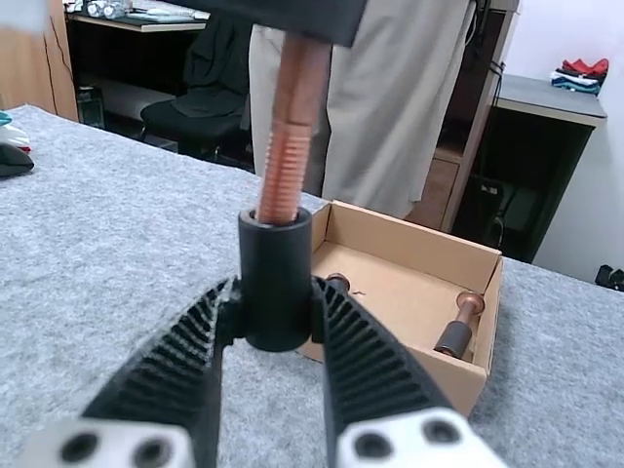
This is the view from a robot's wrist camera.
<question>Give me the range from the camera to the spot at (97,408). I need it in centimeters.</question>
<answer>8.2</answer>
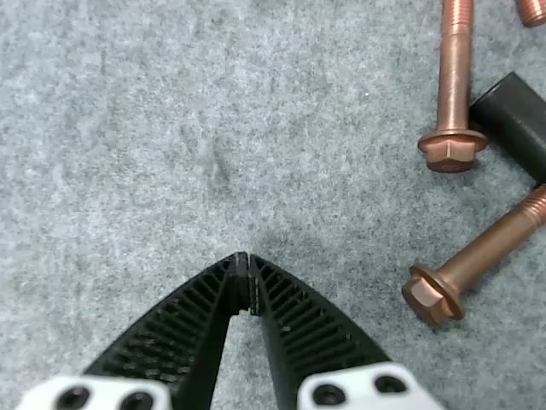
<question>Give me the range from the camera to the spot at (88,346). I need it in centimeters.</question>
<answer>14.1</answer>
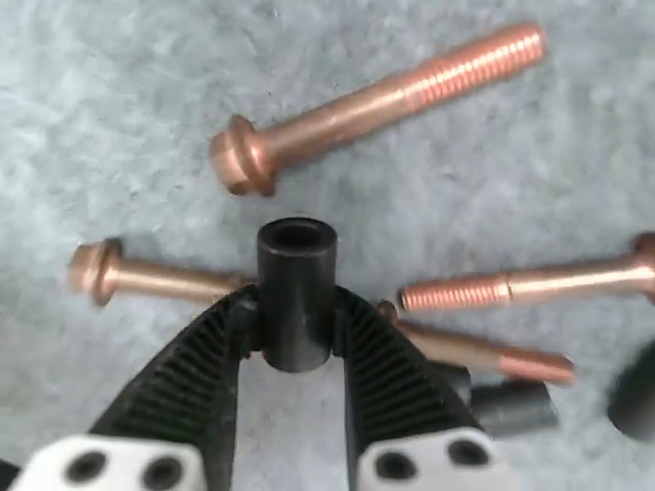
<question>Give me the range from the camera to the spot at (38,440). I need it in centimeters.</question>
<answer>20.3</answer>
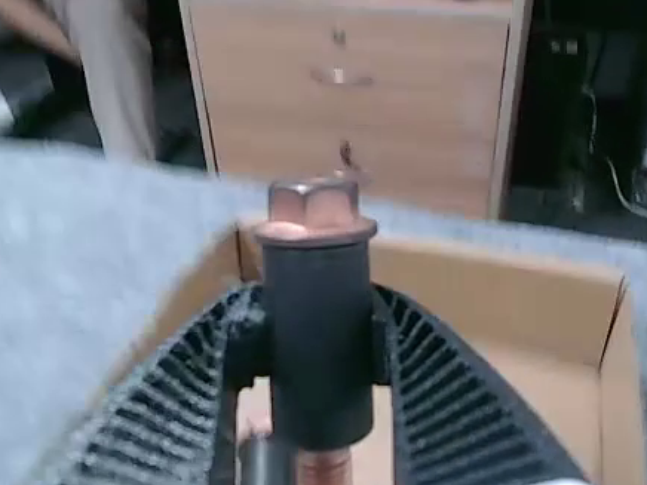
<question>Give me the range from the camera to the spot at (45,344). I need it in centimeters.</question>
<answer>30.0</answer>
